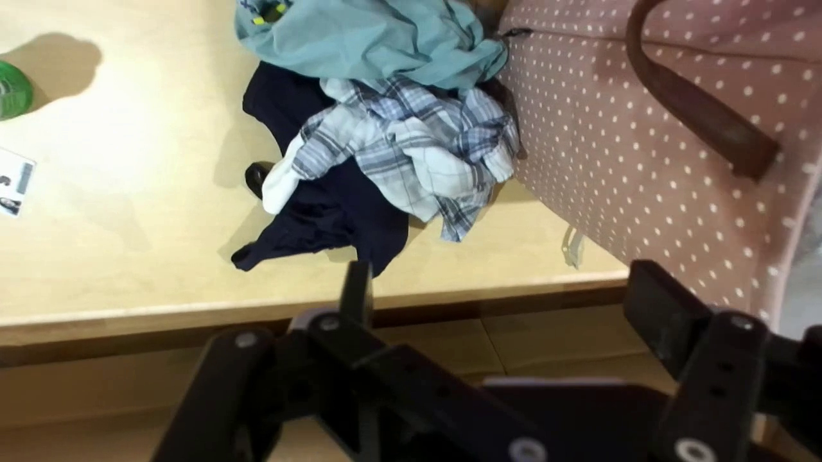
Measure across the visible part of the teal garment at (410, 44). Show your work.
Actual span ~ 29.7 cm
Endpoints: (243, 44), (503, 44)
Apparent span = 503 - 243 = 260 px
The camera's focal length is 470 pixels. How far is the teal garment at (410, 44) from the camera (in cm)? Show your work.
Distance = focal length * actual span / apparent span = 470 * 29.7 / 260 = 53.7 cm
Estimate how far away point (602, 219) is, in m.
0.417
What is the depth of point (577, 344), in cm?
111.6
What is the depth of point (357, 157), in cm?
55.3
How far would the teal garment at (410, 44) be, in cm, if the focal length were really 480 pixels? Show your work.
Distance = focal length * actual span / apparent span = 480 * 29.7 / 260 = 54.8 cm
